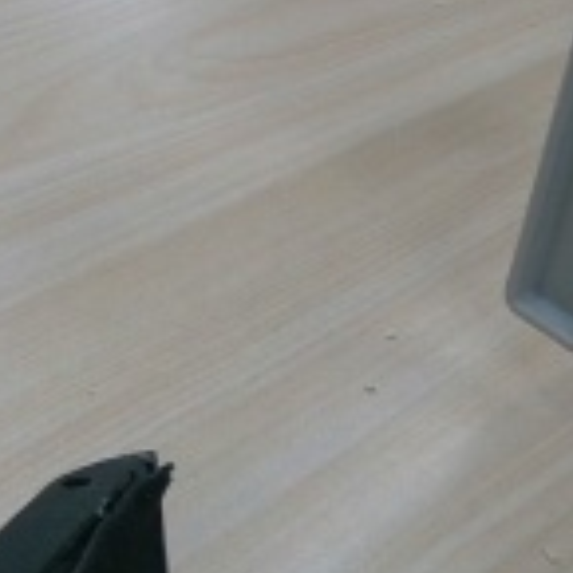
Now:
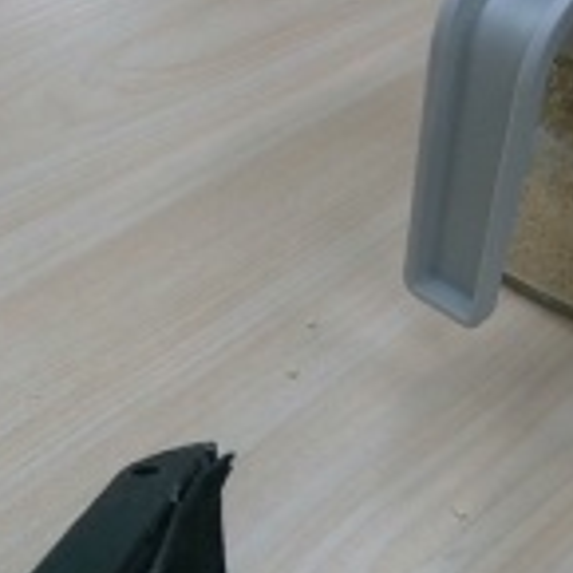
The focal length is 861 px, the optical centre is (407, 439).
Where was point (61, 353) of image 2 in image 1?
[120, 347]
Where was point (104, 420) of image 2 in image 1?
[163, 423]
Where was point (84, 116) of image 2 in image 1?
[157, 101]
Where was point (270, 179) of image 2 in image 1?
[350, 180]
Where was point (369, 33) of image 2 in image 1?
[457, 39]
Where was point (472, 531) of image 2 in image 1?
out of view
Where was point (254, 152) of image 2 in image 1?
[334, 150]
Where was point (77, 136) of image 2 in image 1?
[147, 120]
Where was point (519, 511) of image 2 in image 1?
out of view
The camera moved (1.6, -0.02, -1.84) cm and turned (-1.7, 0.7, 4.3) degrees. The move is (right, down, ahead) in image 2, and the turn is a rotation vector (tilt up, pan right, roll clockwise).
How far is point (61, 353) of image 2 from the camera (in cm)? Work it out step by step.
Match in image 1: (120, 347)
Lens distortion: small
Corrected for the turn = (120, 347) rotated by (1.7, -0.7, -4.3) degrees = (100, 343)
Shift in x = 100 - 61 = 39 px
Pixels from centre = 100 - 407 = -307 px
Depth = (focal length · move right - pixels from centre · move ahead) / shift = (861 · 1.6 - (-307) · (-1.84)) / 39 = (1377.6 - 564.88) / 39 = 812.72 / 39 = 20.8 cm
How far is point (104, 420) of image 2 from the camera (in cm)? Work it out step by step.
Match in image 1: (163, 423)
Lens distortion: small
Corrected for the turn = (163, 423) rotated by (1.7, -0.7, -4.3) degrees = (150, 416)
Shift in x = 150 - 104 = 46 px
Pixels from centre = 150 - 407 = -257 px
Depth = (focal length · move right - pixels from centre · move ahead) / shift = (861 · 1.6 - (-257) · (-1.84)) / 46 = (1377.6 - 472.88) / 46 = 904.72 / 46 = 19.7 cm
